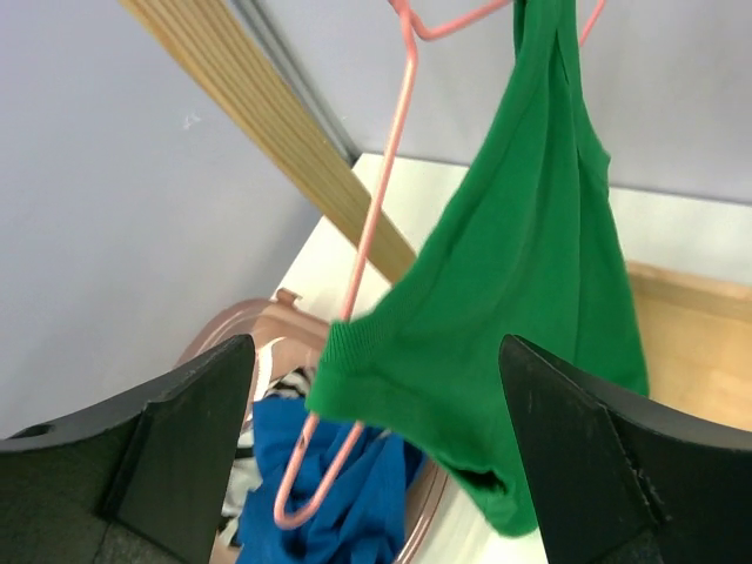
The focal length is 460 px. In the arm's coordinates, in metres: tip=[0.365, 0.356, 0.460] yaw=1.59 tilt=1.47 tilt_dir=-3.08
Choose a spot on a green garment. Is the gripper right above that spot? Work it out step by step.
Green garment: at (521, 257)
Spot straight below the gripper: (499, 476)
Error right in the picture ≈ 0.046 m
Error up in the picture ≈ 0.113 m
Picture right, in the arm's axes = (cos(yaw), sin(yaw)) = (cos(1.59), sin(1.59)) = (-0.019, 1.000)
Picture up, in the arm's axes = (-sin(yaw), cos(yaw)) = (-1.000, -0.019)
Move = error right × picture right + error up × picture up = 0.046 × (-0.019, 1.000) + 0.113 × (-1.000, -0.019) = (-0.114, 0.044) m
New position = tip + move = (0.365, 0.356) + (-0.114, 0.044) = (0.251, 0.400) m
Length of the move = √((-0.114)² + 0.044²) = 0.122 m
Lined up (within 0.02 m)? 0.122 ≥ 0.02, so no
